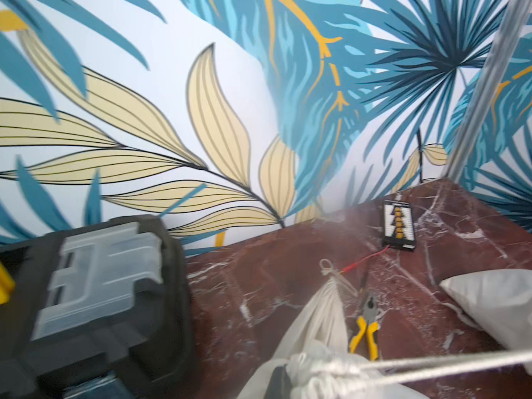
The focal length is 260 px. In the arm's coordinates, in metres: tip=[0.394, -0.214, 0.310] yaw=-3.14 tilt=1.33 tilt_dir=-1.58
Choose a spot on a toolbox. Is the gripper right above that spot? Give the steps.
Toolbox: pixel (50, 366)
Going straight down, the gripper lands at: (298, 376)
Offset right in the image ≈ -0.207 m
Offset up in the image ≈ 0.057 m
Image right, in the arm's axes = (cos(yaw), sin(yaw)) = (cos(-3.14), sin(-3.14)) = (-1.000, -0.002)
Image up, in the arm's axes = (-sin(yaw), cos(yaw)) = (0.002, -1.000)
Move = offset right · image right + offset up · image up = -0.207 · (-1.000, -0.002) + 0.057 · (0.002, -1.000) = (0.207, -0.057) m
Target = tip + move = (0.394, -0.214) + (0.207, -0.057) = (0.601, -0.271) m
Distance to move = √(0.207² + (-0.057)²) = 0.215 m
Lined up (within 0.02 m)? 0.215 ≥ 0.02, so no
